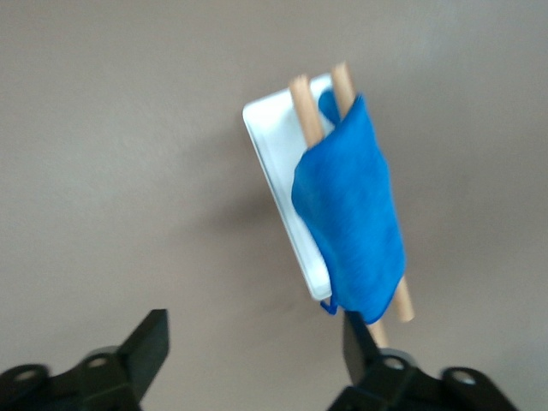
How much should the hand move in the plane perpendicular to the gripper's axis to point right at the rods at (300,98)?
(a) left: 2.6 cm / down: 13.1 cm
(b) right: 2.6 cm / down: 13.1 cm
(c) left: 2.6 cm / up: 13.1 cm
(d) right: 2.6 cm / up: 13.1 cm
d
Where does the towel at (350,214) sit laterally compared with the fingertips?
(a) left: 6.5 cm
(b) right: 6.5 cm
b
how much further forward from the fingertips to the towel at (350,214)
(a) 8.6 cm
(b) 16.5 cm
a
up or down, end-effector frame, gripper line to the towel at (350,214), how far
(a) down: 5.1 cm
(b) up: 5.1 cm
b
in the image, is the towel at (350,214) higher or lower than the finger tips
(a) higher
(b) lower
a
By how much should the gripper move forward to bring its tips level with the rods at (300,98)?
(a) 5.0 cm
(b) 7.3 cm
b
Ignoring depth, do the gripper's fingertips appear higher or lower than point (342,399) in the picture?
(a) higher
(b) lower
a
